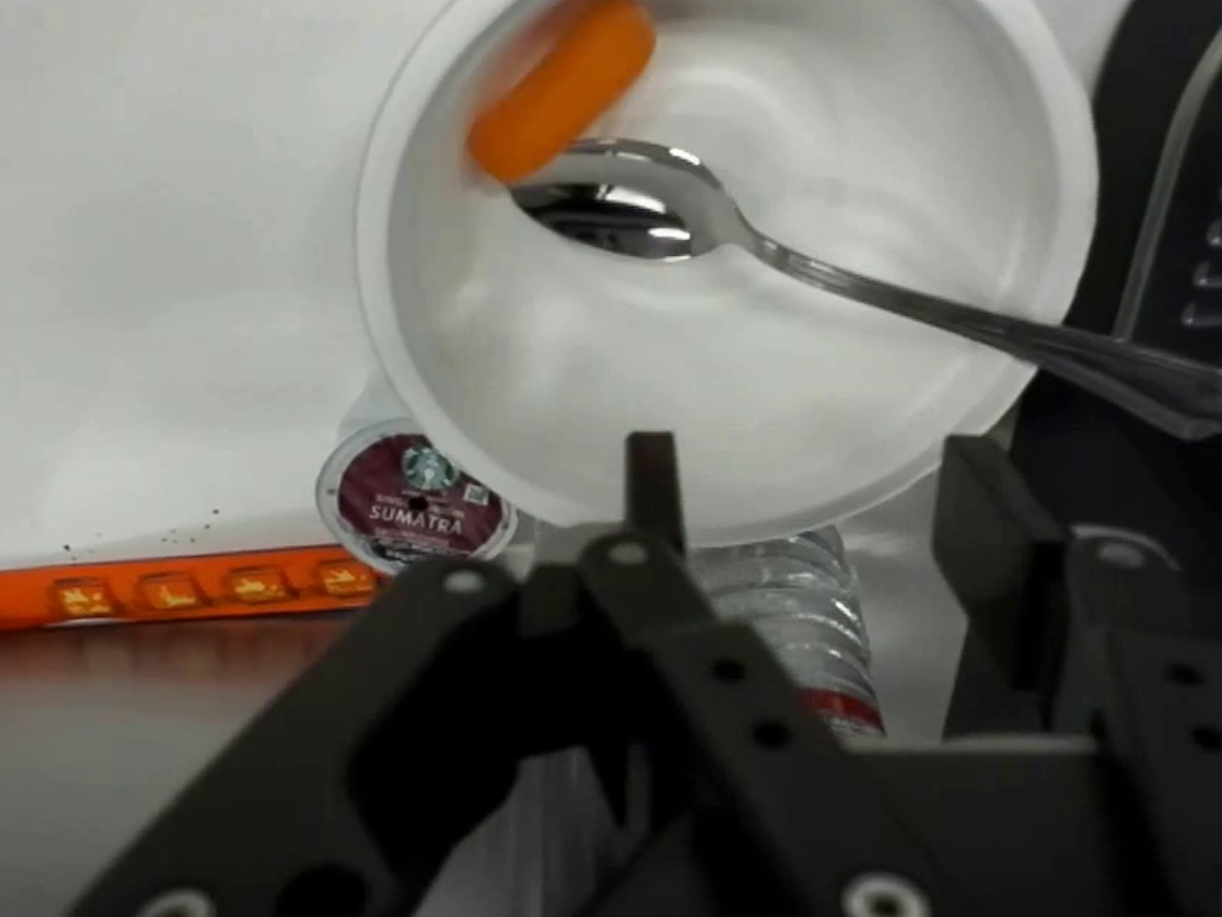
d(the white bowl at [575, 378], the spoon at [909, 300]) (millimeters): 90
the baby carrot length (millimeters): 51
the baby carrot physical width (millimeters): 18
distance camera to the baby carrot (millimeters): 239
